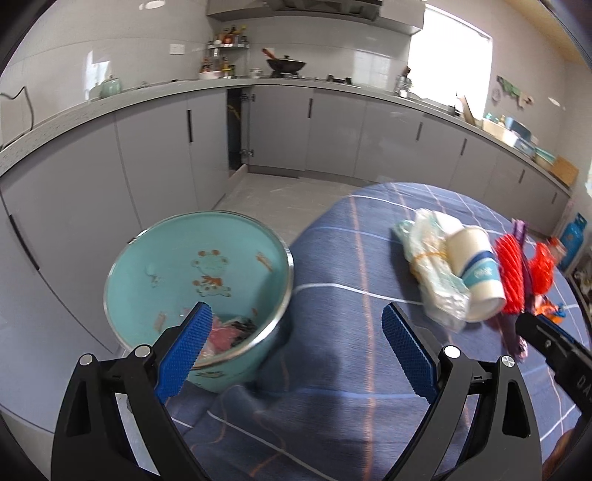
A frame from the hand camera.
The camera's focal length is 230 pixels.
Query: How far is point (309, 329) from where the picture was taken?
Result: 16.0 centimeters
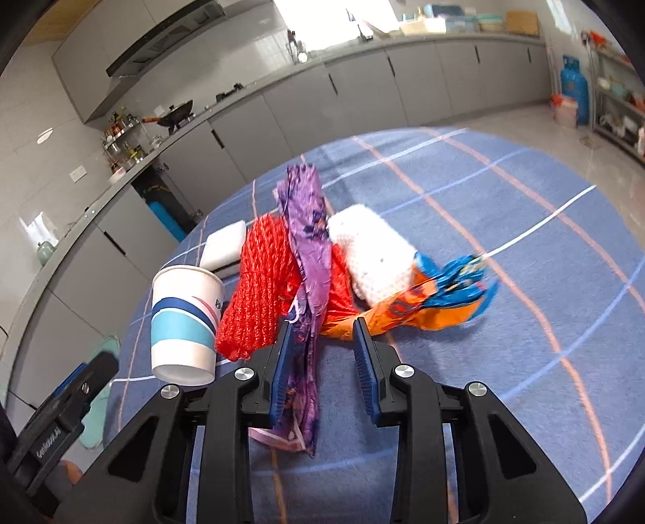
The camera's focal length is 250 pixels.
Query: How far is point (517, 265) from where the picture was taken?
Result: 13.3 centimeters
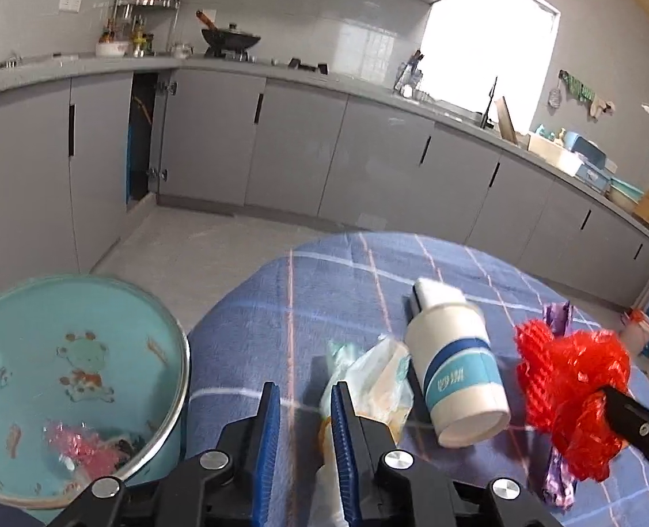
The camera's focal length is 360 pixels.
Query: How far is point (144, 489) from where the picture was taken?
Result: 6.0 centimeters
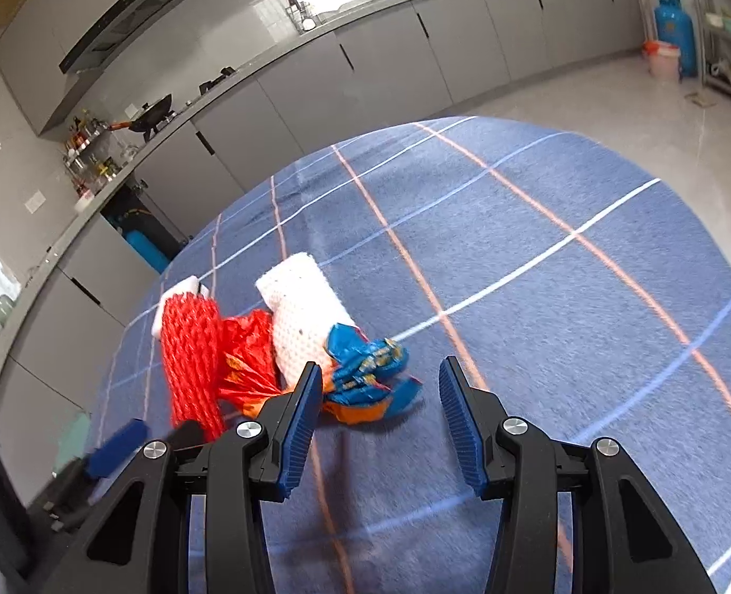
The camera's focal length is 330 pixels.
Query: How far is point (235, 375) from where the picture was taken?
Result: 18.3 centimeters
